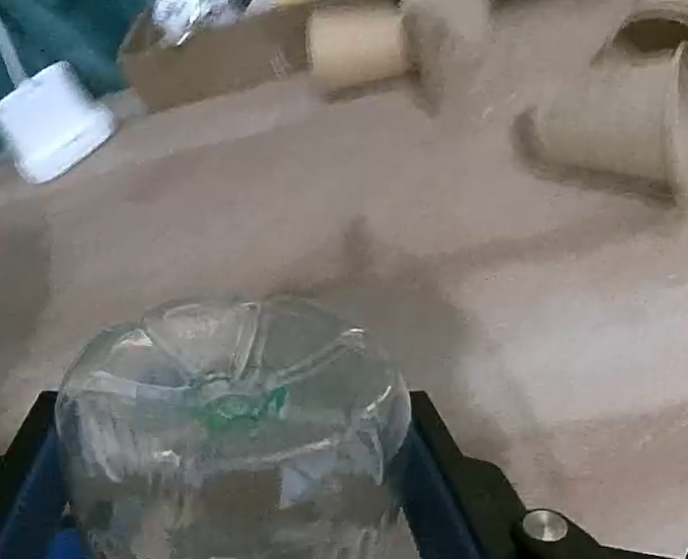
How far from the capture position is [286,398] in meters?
0.087

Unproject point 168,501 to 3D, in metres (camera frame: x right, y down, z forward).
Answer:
(-0.022, 0.030, 0.076)

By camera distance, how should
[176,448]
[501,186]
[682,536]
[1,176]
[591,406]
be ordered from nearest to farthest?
[176,448] < [682,536] < [591,406] < [501,186] < [1,176]

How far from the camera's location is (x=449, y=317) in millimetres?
311

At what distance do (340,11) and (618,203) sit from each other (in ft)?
0.842

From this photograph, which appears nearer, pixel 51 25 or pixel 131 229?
pixel 131 229

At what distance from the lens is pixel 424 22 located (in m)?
0.375

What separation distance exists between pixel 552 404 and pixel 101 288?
0.307m

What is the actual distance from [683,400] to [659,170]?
12.4 centimetres

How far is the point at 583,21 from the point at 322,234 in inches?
11.11

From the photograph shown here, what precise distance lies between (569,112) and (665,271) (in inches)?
4.23

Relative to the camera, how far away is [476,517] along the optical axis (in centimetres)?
8.1

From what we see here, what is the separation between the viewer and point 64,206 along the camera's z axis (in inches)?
20.15

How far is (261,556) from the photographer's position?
0.262 feet

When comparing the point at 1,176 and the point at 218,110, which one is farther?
the point at 1,176

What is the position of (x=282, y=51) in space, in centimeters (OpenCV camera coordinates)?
(-4.9, -19.8, 51.6)

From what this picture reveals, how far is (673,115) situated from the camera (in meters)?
0.284

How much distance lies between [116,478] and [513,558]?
5.5 centimetres

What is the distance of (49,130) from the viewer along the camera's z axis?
0.562 meters

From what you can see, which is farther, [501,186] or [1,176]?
[1,176]

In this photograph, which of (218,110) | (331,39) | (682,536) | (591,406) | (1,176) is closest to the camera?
(682,536)

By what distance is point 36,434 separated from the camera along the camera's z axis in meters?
0.090

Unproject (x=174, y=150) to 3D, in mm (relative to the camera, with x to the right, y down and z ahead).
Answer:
(-144, -110, 513)
